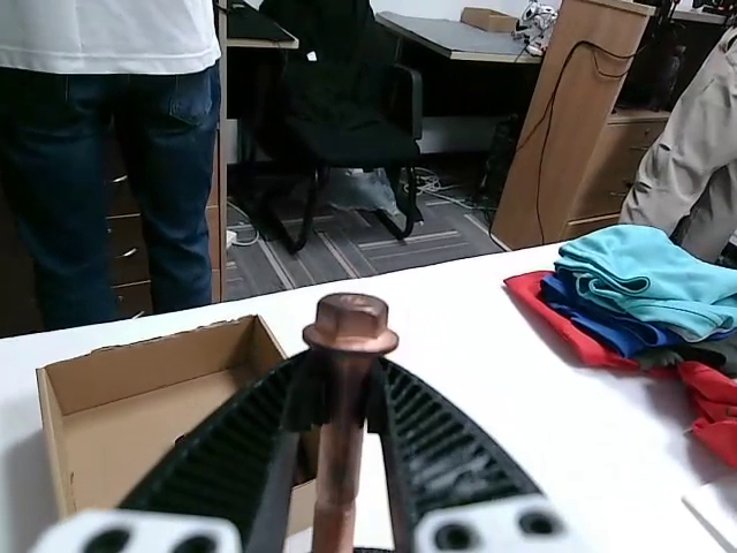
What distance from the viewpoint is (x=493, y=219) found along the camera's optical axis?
91.16 inches

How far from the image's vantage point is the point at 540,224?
6.699ft

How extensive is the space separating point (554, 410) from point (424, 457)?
0.395 m

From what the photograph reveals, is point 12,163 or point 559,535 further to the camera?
point 12,163

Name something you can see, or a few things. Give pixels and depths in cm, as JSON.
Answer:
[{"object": "copper bolt", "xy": [344, 403], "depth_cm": 12.7}]

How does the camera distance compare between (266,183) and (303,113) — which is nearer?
(303,113)

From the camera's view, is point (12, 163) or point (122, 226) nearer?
point (12, 163)

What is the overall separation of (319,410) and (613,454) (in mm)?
373

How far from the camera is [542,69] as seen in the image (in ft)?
6.282

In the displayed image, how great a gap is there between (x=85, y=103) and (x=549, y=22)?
186.5cm

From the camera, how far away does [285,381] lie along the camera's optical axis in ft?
0.382

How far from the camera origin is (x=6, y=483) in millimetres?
329

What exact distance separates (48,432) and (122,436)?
66 millimetres

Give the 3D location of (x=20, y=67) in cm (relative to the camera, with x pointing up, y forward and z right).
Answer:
(26.6, 65.9, -44.4)

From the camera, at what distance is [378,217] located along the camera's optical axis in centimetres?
215.9

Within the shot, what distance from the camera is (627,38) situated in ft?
5.265

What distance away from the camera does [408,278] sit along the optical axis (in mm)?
578

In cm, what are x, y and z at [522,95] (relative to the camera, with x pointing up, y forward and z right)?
(85.5, 246.0, 72.3)
